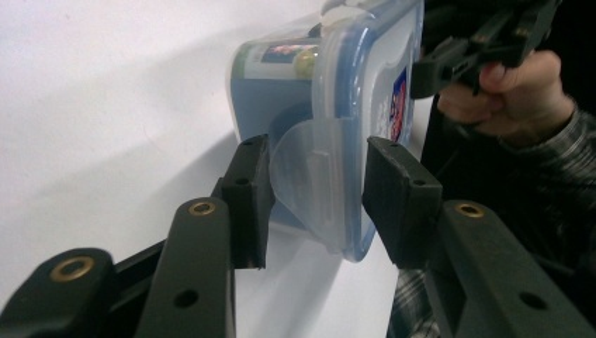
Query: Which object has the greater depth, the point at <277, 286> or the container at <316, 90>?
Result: point at <277, 286>
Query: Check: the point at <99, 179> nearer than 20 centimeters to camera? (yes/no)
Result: yes
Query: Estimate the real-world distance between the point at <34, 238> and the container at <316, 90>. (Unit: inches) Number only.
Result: 3.7
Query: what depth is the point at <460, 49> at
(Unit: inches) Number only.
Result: 6.7
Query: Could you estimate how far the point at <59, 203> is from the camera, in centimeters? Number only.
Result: 9.5
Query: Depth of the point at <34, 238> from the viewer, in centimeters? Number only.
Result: 8.7
